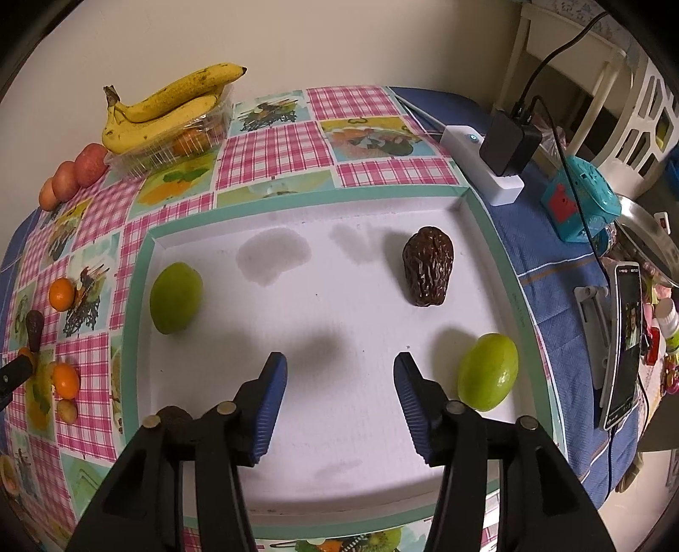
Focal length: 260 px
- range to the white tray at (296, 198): 19.3 cm
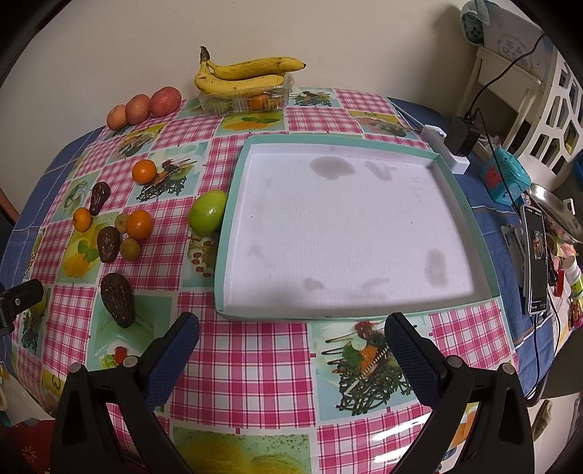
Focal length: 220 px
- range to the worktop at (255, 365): 16.6 cm
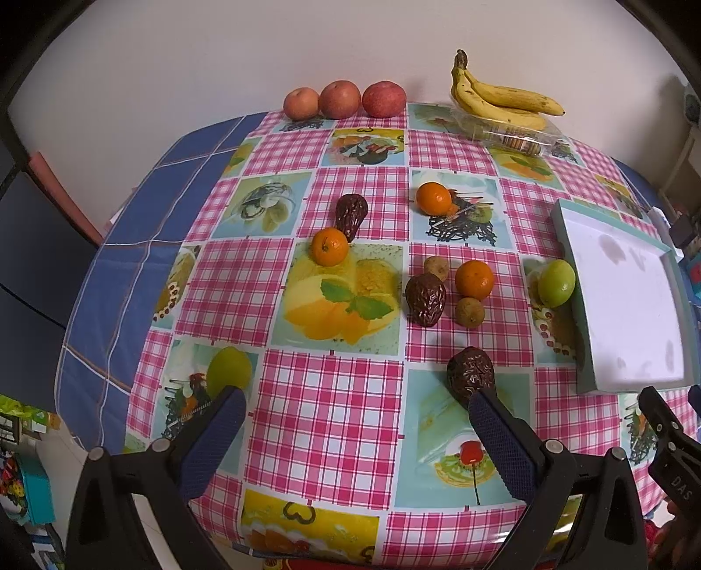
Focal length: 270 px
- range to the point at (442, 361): 21.4 cm
